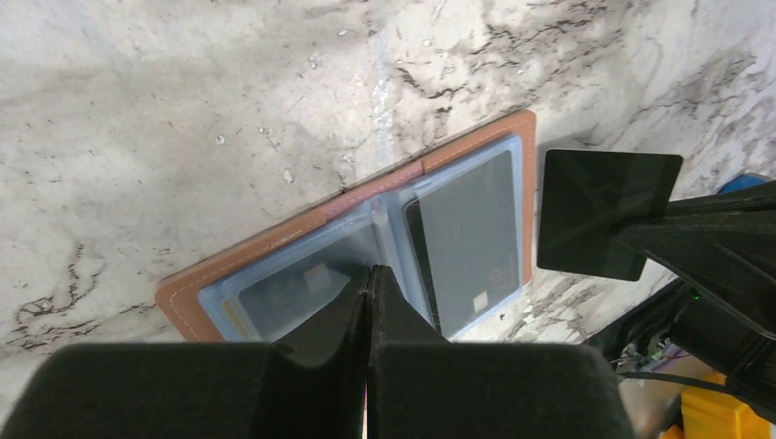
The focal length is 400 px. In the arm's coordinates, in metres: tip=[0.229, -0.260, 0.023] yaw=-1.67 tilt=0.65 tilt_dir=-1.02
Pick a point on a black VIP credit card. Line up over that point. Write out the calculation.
Black VIP credit card: pixel (461, 224)
Going straight down, the gripper lands at: (356, 257)
Error right in the image ≈ 0.048 m
Error up in the image ≈ 0.005 m
Image right, in the arm's axes = (cos(yaw), sin(yaw)) = (cos(-1.67), sin(-1.67)) = (-0.099, -0.995)
Image up, in the arm's axes = (-sin(yaw), cos(yaw)) = (0.995, -0.099)
Move = error right × image right + error up × image up = 0.048 × (-0.099, -0.995) + 0.005 × (0.995, -0.099) = (0.000, -0.048) m
Goal = tip + move = (0.229, -0.260) + (0.000, -0.048) = (0.229, -0.308) m
Distance to move = √(0.000² + (-0.048)²) = 0.048 m
Lined up before moving (within 0.02 m)? 0.048 ≥ 0.02, so no
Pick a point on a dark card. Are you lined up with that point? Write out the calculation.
Dark card: pixel (605, 187)
Going straight down, the gripper lands at: (356, 257)
Error right in the image ≈ 0.117 m
Error up in the image ≈ 0.014 m
Image right, in the arm's axes = (cos(yaw), sin(yaw)) = (cos(-1.67), sin(-1.67)) = (-0.099, -0.995)
Image up, in the arm's axes = (-sin(yaw), cos(yaw)) = (0.995, -0.099)
Move = error right × image right + error up × image up = 0.117 × (-0.099, -0.995) + 0.014 × (0.995, -0.099) = (0.002, -0.118) m
Goal = tip + move = (0.229, -0.260) + (0.002, -0.118) = (0.231, -0.378) m
Distance to move = √(0.002² + (-0.118)²) = 0.118 m
Lined up (within 0.02 m)? 0.118 ≥ 0.02, so no
